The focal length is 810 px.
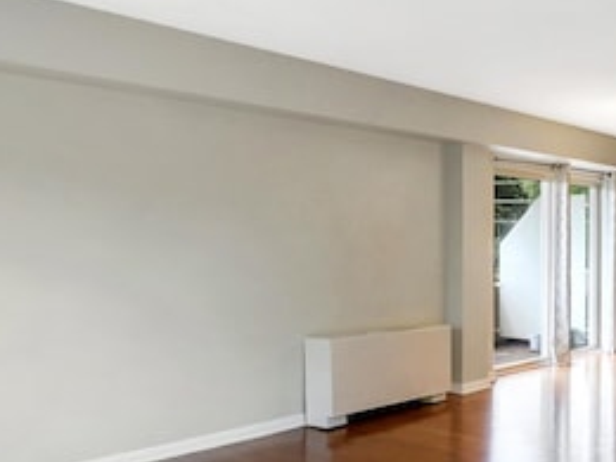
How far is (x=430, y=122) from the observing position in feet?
19.9

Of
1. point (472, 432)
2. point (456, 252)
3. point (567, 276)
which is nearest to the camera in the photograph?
point (472, 432)

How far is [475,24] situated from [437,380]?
3.19 meters

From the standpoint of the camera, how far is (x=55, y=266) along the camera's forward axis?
180 inches

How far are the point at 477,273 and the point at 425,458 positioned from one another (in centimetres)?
240

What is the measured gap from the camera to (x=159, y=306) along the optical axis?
500 cm

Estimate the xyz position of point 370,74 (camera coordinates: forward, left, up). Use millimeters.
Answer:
(5562, -445, 1071)

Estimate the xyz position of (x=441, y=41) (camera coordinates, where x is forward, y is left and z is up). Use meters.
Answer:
(4.58, -0.77, 1.08)

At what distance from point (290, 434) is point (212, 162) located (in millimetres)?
1888

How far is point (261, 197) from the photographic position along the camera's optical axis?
5517 mm

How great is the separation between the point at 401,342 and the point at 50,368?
8.42 ft

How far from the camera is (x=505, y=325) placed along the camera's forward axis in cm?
925

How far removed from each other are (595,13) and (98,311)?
311 cm

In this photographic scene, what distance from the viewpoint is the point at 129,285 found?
487 cm

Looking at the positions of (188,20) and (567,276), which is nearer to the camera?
(188,20)

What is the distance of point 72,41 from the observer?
4228mm

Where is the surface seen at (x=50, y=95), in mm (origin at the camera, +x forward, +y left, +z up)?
(4553, 1317, 710)

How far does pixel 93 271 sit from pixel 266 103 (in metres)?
1.39

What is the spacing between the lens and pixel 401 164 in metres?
6.47

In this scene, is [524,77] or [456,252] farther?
[456,252]

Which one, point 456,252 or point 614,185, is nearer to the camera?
point 456,252

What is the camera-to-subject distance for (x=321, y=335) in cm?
586

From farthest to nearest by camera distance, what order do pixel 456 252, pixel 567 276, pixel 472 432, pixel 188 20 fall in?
pixel 567 276 → pixel 456 252 → pixel 472 432 → pixel 188 20
